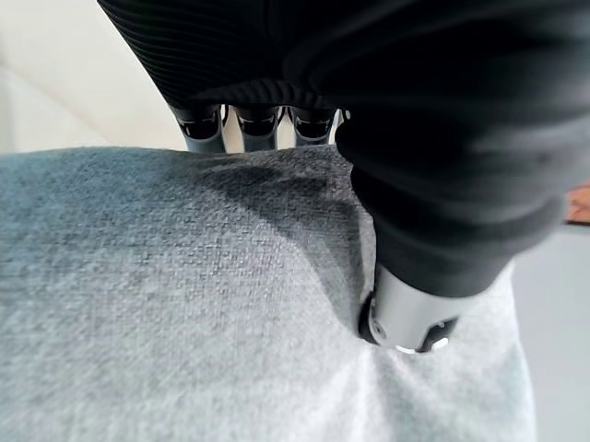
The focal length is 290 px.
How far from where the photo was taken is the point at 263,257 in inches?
3.21

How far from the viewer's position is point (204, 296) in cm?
8.4

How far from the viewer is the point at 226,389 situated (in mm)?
83

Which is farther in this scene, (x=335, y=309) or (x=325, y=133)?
(x=325, y=133)

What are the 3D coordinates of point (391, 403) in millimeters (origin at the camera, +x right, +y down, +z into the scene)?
(31, 58, 100)

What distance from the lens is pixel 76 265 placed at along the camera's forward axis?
8.5cm

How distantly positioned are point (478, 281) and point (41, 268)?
0.120 meters

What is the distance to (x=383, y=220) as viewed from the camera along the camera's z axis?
69 mm

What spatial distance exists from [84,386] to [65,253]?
38 millimetres

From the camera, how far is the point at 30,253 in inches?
3.37

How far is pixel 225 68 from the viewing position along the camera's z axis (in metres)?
0.080

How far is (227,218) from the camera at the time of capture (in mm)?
80

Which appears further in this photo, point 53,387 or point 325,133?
point 325,133

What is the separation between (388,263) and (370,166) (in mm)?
28

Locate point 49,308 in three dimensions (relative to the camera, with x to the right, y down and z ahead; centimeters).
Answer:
(-7.1, 2.0, 8.1)

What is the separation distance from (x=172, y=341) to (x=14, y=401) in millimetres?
41

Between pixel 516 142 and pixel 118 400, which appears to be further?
pixel 118 400

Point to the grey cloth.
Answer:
(183, 305)
